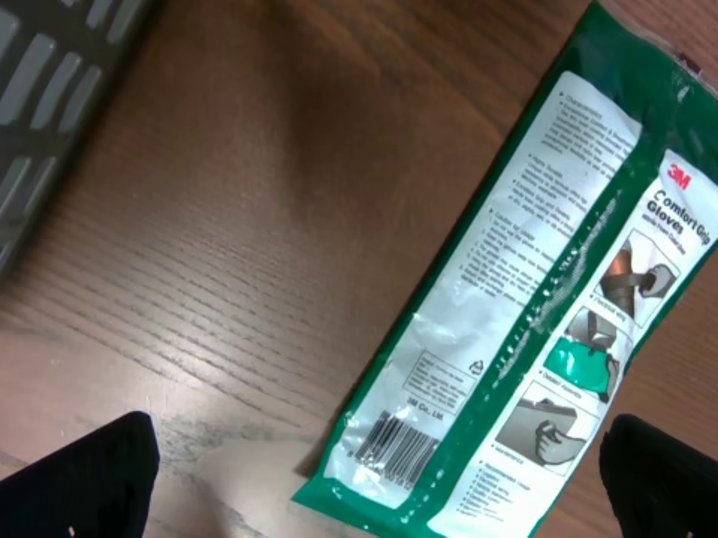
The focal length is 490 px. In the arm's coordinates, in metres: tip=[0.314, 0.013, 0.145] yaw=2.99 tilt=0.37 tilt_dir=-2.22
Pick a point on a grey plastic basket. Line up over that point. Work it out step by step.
Grey plastic basket: pixel (5, 62)
Going straight down, the gripper lands at: (319, 295)
Offset right in the image ~ -0.081 m
Offset up in the image ~ 0.079 m
Image right, in the arm's axes = (cos(yaw), sin(yaw)) = (cos(2.99), sin(2.99)) = (-0.989, 0.151)
Image up, in the arm's axes = (-sin(yaw), cos(yaw)) = (-0.151, -0.989)
Move = offset right * image right + offset up * image up = -0.081 * (-0.989, 0.151) + 0.079 * (-0.151, -0.989) = (0.068, -0.090) m
Goal = tip + move = (0.314, 0.013) + (0.068, -0.090) = (0.382, -0.077) m
Length of the move = sqrt(0.068**2 + (-0.090)**2) = 0.113 m
Lined up to begin with (within 0.02 m)? 0.113 >= 0.02, so no
